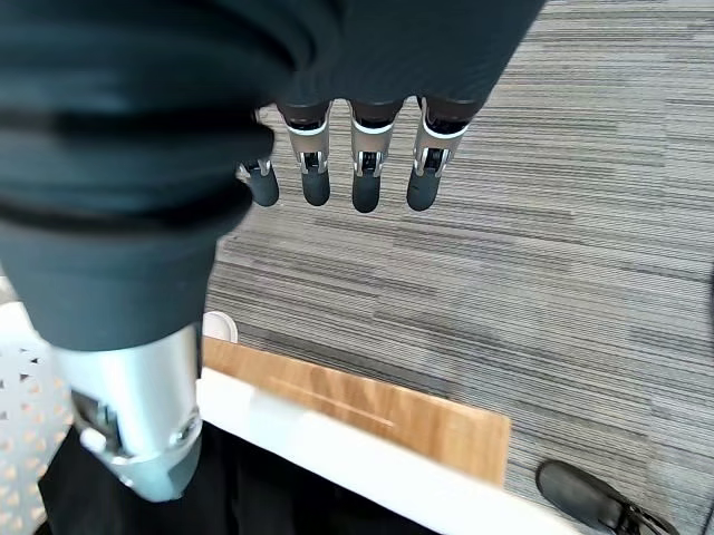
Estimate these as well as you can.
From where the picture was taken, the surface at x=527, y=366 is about 556 millimetres away.
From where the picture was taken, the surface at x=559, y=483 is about 500 millimetres away.
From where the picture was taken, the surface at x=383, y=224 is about 697 millimetres away.
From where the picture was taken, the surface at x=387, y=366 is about 616 millimetres away.
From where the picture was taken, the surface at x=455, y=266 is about 633 millimetres away.
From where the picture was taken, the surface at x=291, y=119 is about 116 millimetres away.
